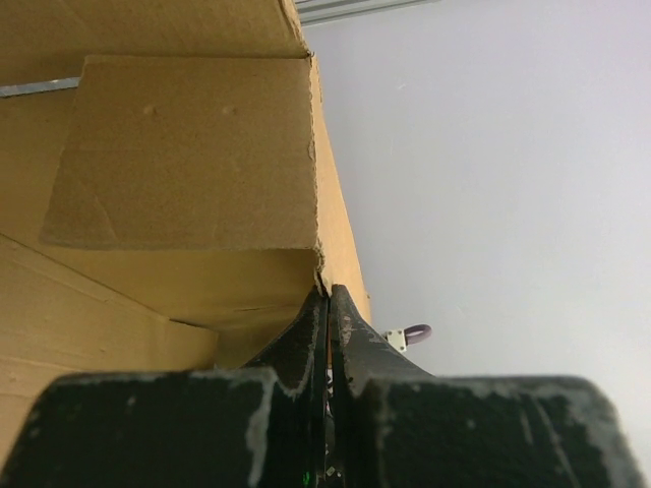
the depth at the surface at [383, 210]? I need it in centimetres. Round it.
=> Roughly 76 centimetres.
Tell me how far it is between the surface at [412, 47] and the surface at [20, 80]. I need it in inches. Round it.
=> Estimated: 28 inches.
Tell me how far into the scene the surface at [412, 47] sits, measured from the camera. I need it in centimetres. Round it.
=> Roughly 73 centimetres from the viewpoint.
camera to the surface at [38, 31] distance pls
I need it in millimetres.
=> Depth: 110 millimetres.
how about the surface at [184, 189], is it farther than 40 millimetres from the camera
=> yep
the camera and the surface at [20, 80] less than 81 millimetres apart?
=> nope
